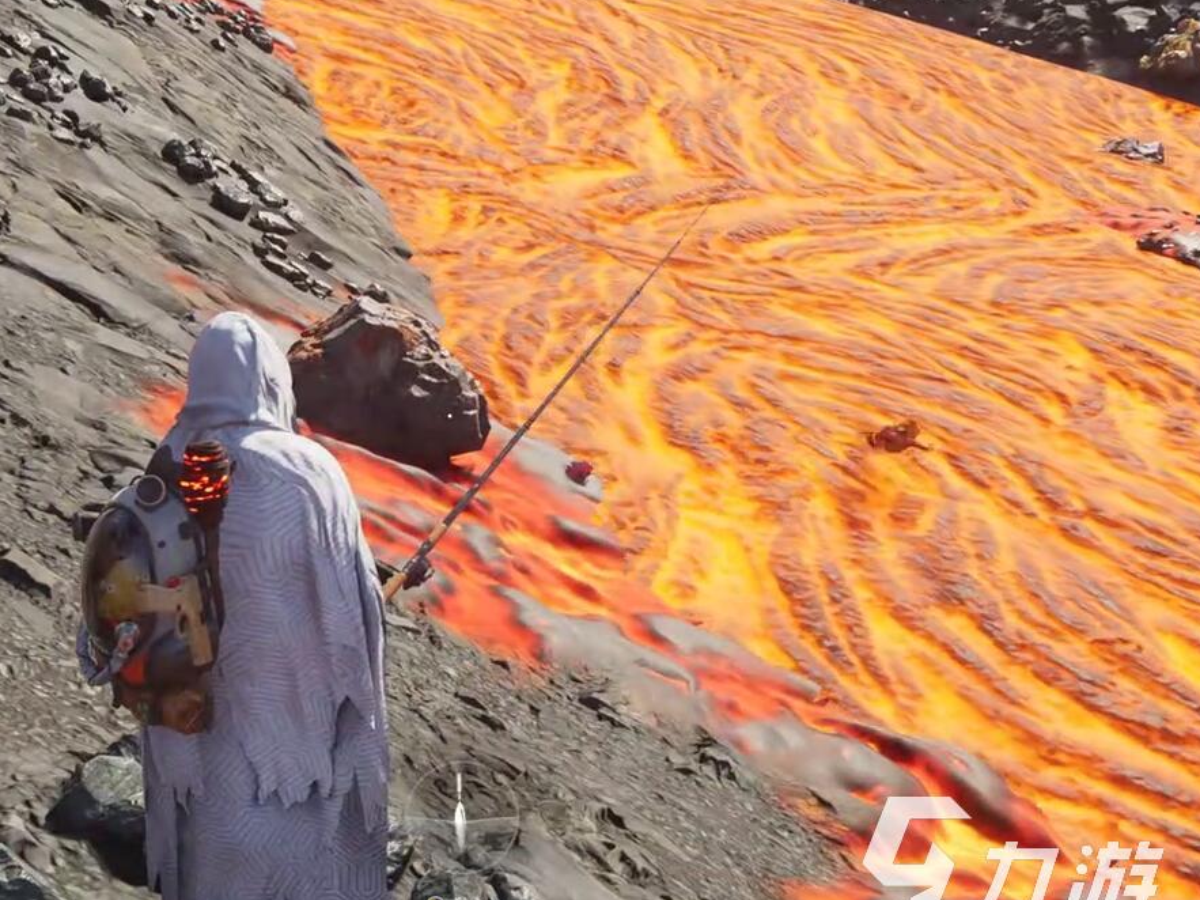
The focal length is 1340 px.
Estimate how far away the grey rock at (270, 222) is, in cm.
1029.3
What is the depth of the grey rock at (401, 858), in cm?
406.8
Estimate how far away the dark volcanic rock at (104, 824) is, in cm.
359.4
